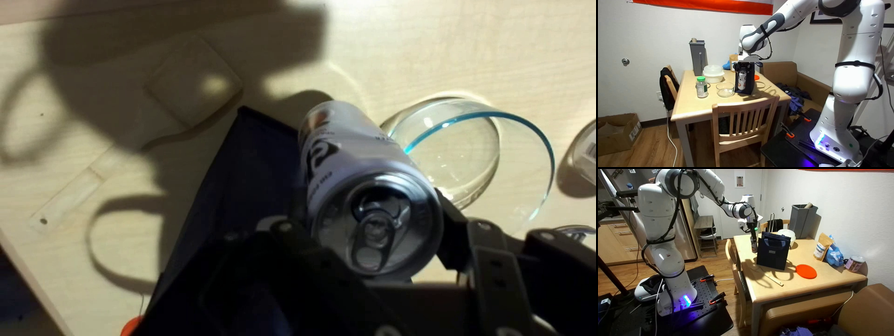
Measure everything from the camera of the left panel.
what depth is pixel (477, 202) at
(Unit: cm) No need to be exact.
40cm
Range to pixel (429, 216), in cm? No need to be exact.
14cm
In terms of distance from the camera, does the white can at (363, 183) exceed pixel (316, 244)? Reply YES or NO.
YES
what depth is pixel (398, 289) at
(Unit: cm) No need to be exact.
9cm
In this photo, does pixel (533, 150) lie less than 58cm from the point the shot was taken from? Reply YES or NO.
YES
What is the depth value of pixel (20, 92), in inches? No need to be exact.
13in
